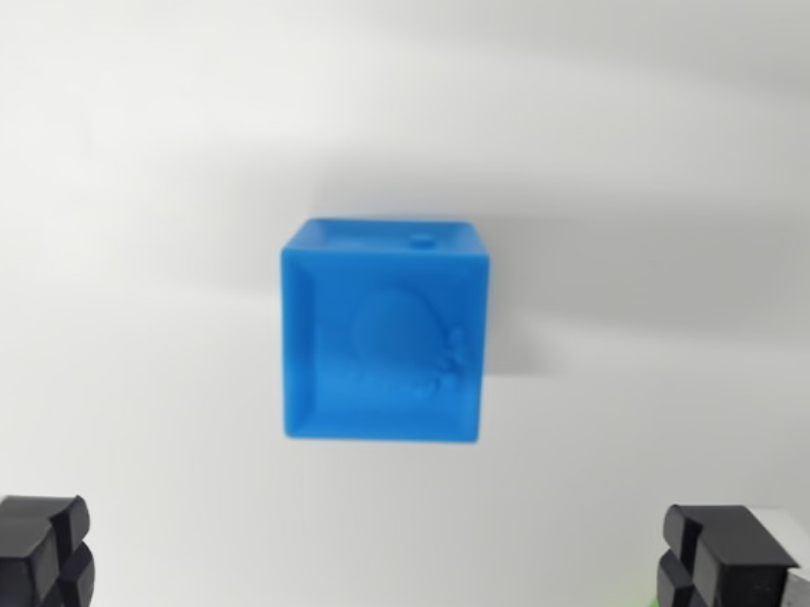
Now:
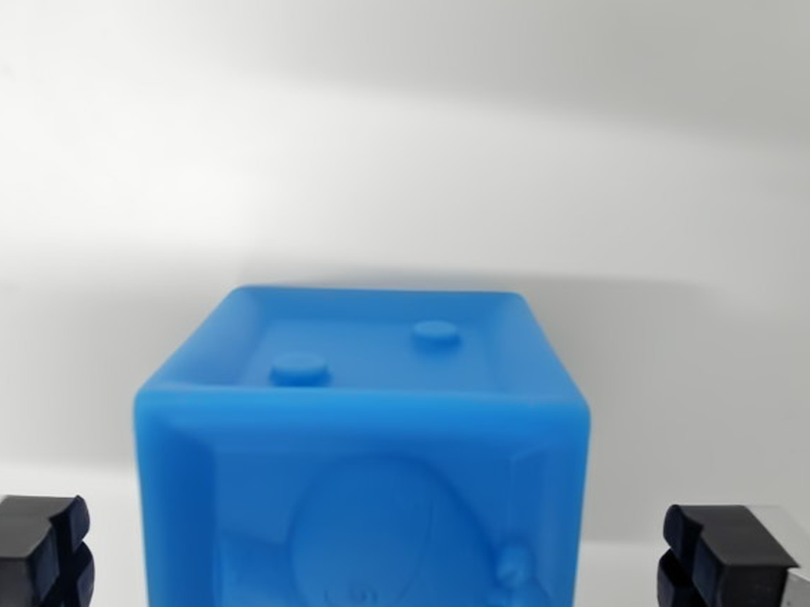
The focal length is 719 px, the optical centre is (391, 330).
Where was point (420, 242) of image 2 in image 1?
[414, 192]
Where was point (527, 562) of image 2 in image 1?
[462, 335]
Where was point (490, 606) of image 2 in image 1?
[444, 358]
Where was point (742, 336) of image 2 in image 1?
[597, 247]
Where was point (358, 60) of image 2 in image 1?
[380, 91]
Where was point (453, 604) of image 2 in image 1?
[427, 357]
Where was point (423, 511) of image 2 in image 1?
[412, 309]
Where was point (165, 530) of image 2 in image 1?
[292, 316]
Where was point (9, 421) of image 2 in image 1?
[176, 298]
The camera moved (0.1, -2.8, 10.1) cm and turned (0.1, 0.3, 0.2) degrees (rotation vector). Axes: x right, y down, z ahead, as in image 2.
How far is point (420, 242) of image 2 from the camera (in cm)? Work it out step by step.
Same point in image 1: (414, 192)
Lens distortion: small
With the camera's turn undone = (414, 192) rotated by (-0.1, -0.3, -0.2) degrees = (410, 193)
Shift in y = 193 - 242 = -49 px
Pixels from centre = 193 - 330 = -137 px
Depth = (focal length * move down - pixels from centre * move ahead) / shift = (719 * (-2.8) - (-137) * 10.1) / (-49) = (-2013.2 - (-1383.7)) / (-49) = -629.5 / (-49) = 12.8 cm
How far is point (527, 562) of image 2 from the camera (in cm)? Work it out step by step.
Same point in image 1: (462, 335)
Lens distortion: small
With the camera's turn undone = (462, 335) rotated by (-0.1, -0.3, -0.2) degrees = (458, 336)
Shift in y = 336 - 562 = -226 px
Pixels from centre = 336 - 330 = 6 px
Depth = (focal length * move down - pixels from centre * move ahead) / shift = (719 * (-2.8) - 6 * 10.1) / (-226) = (-2013.2 - 60.6) / (-226) = -2073.8 / (-226) = 9.2 cm
